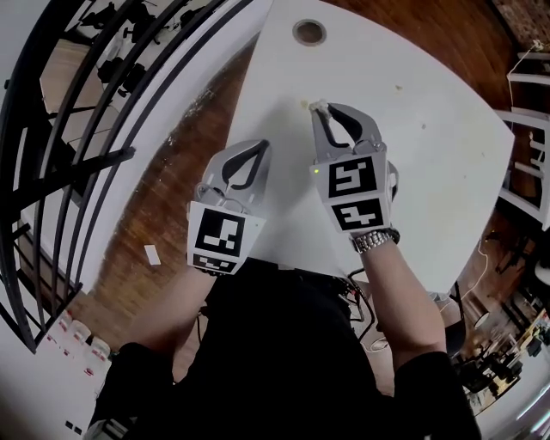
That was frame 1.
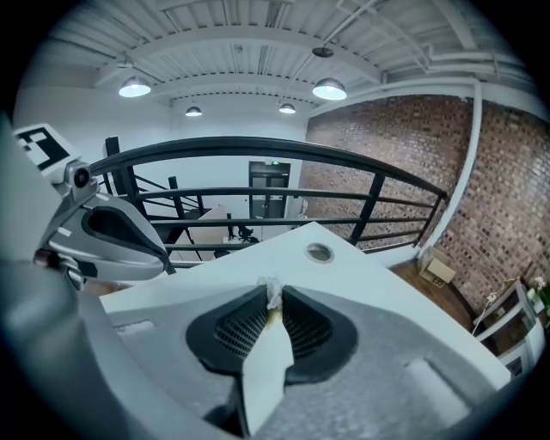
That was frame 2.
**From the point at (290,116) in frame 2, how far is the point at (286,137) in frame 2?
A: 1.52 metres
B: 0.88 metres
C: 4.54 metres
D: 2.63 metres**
B

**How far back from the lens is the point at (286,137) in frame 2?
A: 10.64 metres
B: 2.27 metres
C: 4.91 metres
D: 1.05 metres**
C

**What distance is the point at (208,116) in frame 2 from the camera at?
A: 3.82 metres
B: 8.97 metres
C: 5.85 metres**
A

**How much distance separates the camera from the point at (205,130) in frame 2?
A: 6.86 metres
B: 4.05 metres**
B

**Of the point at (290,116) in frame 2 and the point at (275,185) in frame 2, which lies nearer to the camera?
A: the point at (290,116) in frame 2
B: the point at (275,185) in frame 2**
A

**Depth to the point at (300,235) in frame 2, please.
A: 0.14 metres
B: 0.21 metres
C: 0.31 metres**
C

